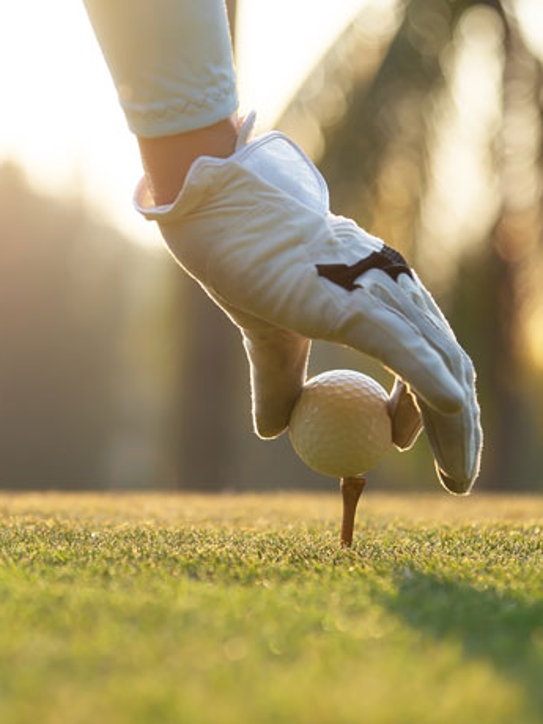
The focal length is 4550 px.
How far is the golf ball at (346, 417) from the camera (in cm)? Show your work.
Edges: (340, 369), (340, 478)
Physical size ≈ 4.1 cm
Apparent size = 478 − 369 = 109 px
Distance from the camera = focal length × physical size ÷ apparent size = 4550 × 4.1 ÷ 109 = 171.1 cm
